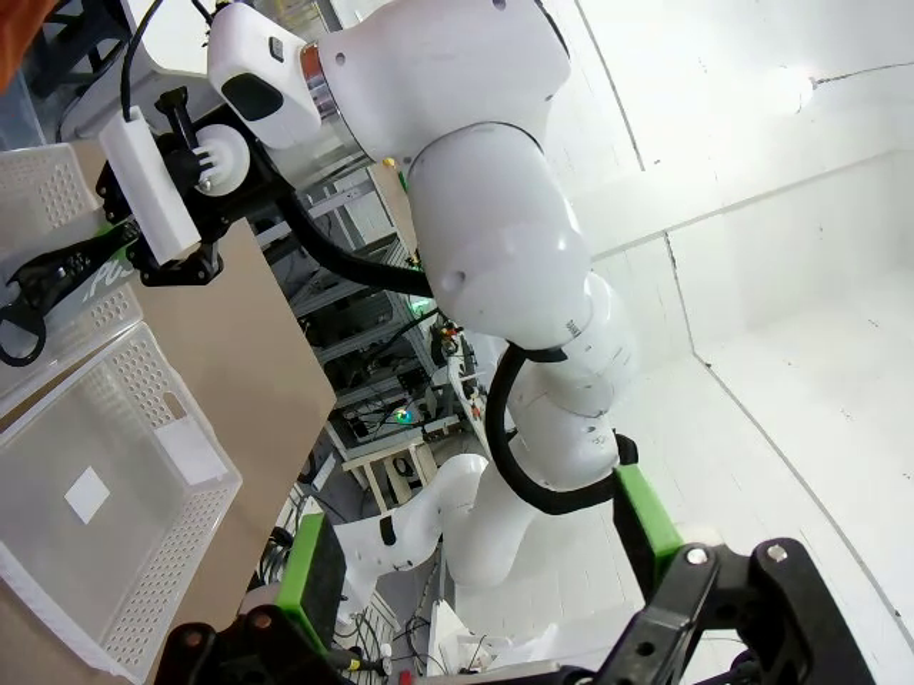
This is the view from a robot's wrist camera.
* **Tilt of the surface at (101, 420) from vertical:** 89°
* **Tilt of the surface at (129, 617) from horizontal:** 84°
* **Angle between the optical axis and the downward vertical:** 81°
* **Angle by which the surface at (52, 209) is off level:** 81°
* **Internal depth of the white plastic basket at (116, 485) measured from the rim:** 6.8 cm
